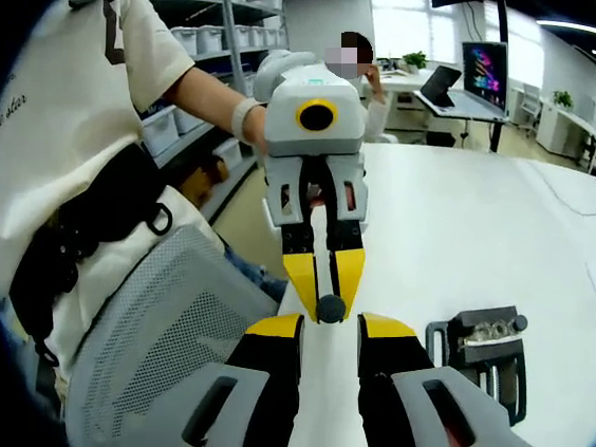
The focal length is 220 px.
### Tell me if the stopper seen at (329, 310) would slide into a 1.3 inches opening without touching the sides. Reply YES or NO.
YES

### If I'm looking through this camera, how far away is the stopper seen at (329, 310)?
0.124 meters

